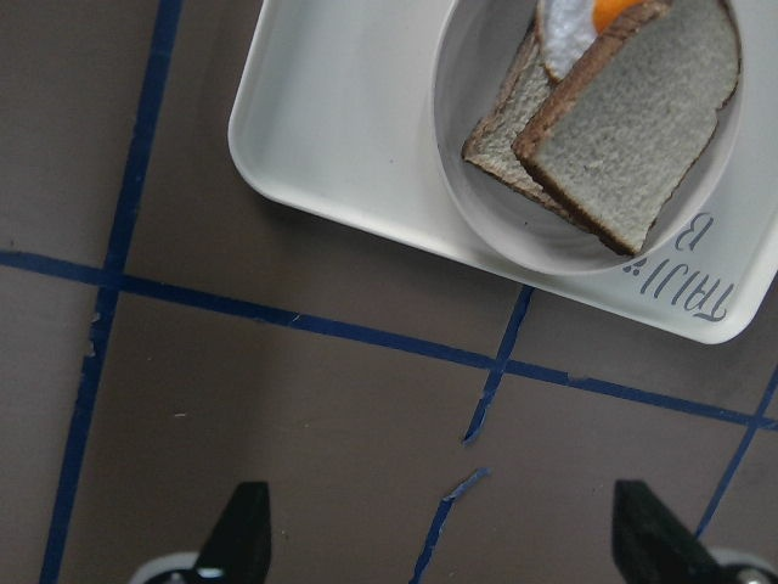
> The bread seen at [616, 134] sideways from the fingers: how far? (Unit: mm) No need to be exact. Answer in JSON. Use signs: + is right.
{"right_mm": 109}
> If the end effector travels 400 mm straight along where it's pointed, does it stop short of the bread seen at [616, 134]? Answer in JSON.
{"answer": false}
